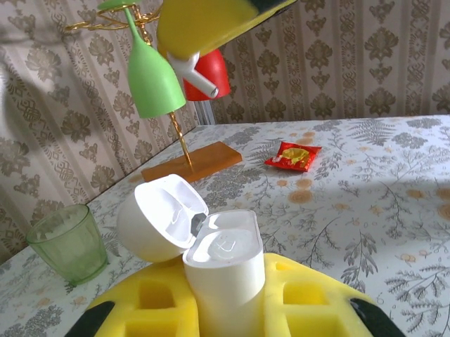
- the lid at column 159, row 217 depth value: 7.1 centimetres.
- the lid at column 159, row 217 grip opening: 2.1 centimetres.
